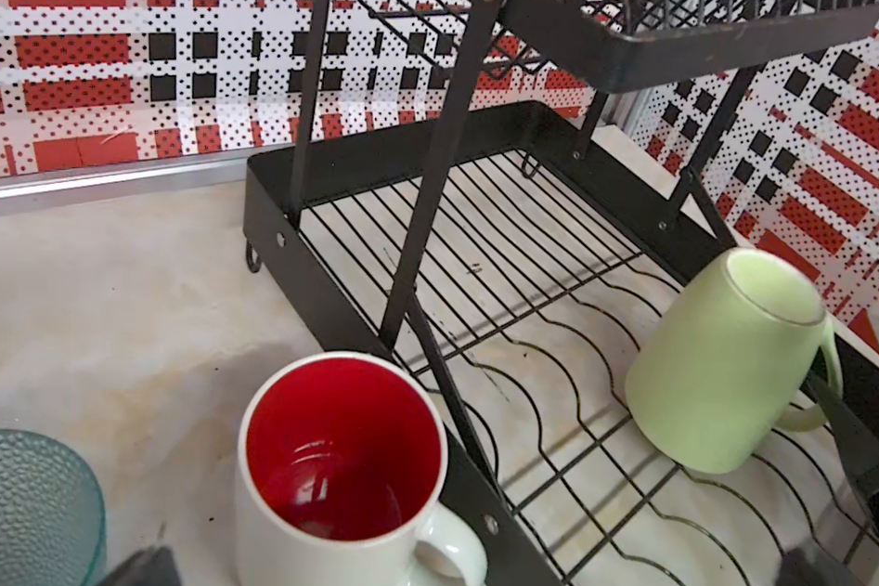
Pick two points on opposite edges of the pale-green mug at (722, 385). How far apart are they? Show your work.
Actual size: about 12.1 cm
Edge pixels: (659, 449), (816, 292)
Size in pixels = sqrt((816 - 659)^2 + (449 - 292)^2) = 222 px
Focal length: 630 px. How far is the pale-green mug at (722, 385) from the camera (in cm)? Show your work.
Distance from the camera = focal length * actual size / size in pixels = 630 * 12.1 / 222 = 34.3 cm
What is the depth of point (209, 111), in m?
0.519
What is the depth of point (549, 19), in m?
0.200
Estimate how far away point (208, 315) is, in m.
0.382
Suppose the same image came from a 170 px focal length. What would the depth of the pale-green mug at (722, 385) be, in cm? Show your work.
Distance from the camera = focal length * actual size / size in pixels = 170 * 12.1 / 222 = 9.3 cm
